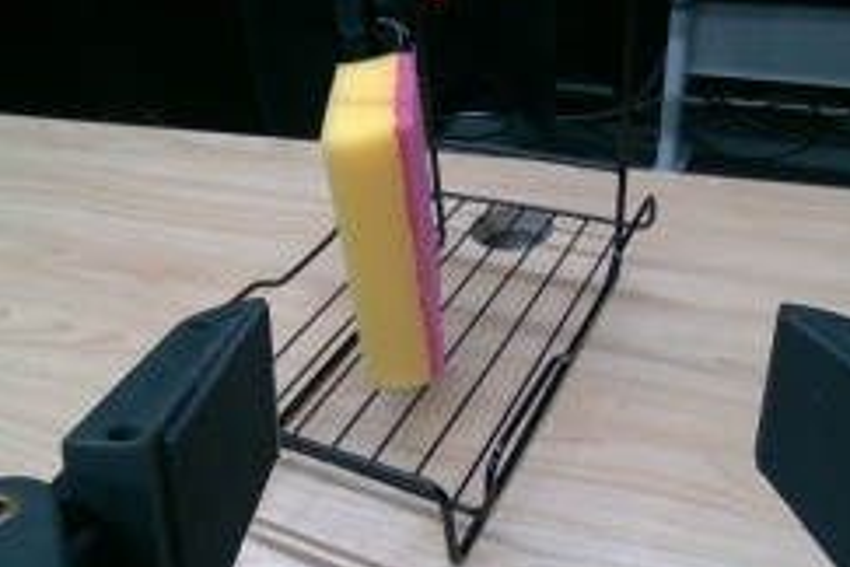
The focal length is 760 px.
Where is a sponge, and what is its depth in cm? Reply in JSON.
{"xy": [372, 138], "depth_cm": 23.8}
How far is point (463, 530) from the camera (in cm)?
28.8
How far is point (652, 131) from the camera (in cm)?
189.6
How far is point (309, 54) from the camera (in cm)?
149.0
